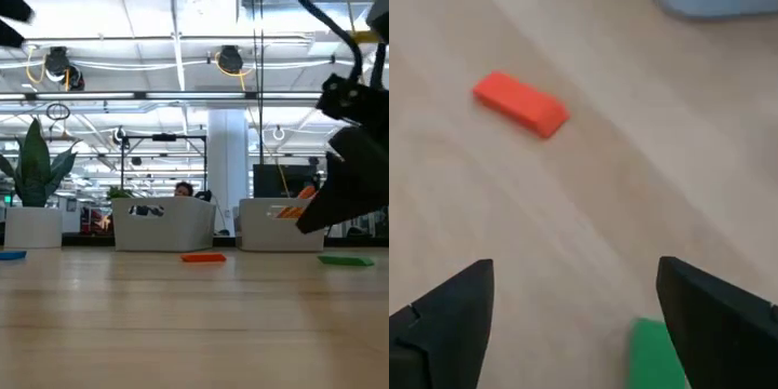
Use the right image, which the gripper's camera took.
(1) Tell me the along-axis distance from the gripper's tips to the red eraser seen at (520,101). (in inches) A rough figure will do. Tell me briefly.
Solution: Roughly 4 inches ahead of the tips.
(2) To line the tool tip up with the red eraser seen at (520,101), do you move up or down in the image? Tell me briefly.
Solution: Up.
(3) Which way should the end effector shift to line up with the green eraser seen at (658,367), left or right? Tell me briefly.
Solution: From what I can see, right.
(4) In the photo, does the red eraser seen at (520,101) appear to the left of the hand? (yes/no)
Solution: yes
